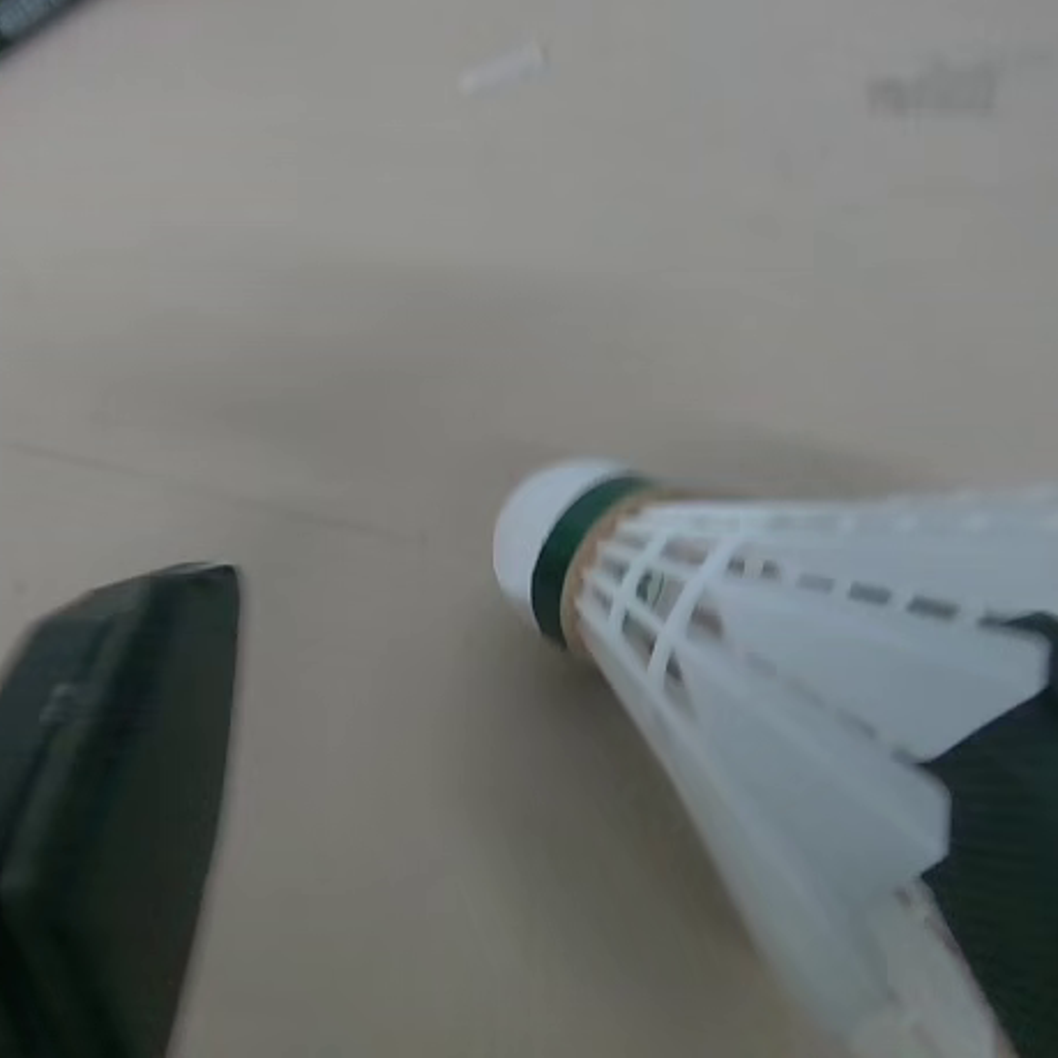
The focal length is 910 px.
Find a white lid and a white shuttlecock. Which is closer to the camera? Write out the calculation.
White lid: pixel (549, 492), depth ~ 12.6 cm
White shuttlecock: pixel (796, 648), depth ~ 8.4 cm
Compare the depths: 8.4 < 12.6
Answer: white shuttlecock
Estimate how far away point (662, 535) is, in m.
0.109
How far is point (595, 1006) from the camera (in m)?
0.097
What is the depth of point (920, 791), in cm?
7.2
